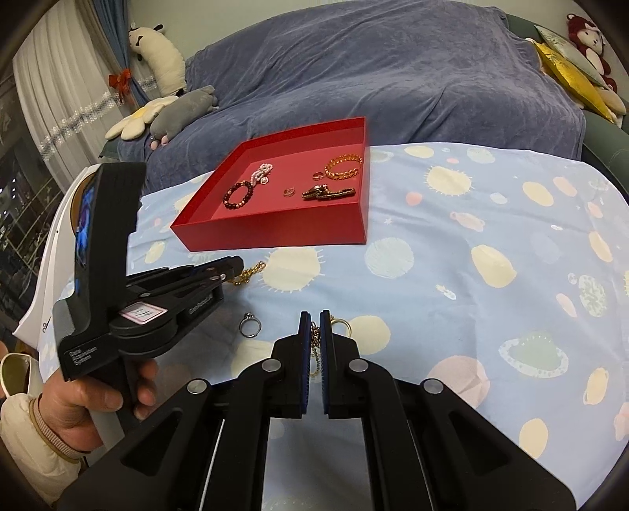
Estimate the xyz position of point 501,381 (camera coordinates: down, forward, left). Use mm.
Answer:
(89, 115, -132)

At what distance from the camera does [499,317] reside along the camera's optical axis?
0.15 metres

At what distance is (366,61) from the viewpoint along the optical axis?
0.81m

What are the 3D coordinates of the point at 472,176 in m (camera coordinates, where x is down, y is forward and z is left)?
(-0.105, 0.262, -0.211)

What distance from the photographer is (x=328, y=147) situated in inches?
15.50

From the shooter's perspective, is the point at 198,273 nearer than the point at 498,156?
Yes

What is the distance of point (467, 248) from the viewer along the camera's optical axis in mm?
193

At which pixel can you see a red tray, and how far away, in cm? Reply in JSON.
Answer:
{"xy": [275, 236], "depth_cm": 24.7}

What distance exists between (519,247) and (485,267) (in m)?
0.06

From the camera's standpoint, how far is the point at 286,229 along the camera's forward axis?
236mm

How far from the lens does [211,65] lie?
108.8cm

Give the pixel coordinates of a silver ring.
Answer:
(251,326)

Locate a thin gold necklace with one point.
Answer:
[315, 346]

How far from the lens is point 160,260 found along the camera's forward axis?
31.4cm

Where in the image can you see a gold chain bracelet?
[252,272]

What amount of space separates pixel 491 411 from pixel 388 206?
22.7 cm

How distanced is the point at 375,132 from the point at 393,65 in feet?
1.56

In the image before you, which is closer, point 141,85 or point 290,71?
point 290,71

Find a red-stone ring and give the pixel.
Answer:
(340, 325)

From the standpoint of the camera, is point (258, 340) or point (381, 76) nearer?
point (258, 340)

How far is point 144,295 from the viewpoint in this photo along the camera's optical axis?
0.12 metres

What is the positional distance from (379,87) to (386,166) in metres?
0.57
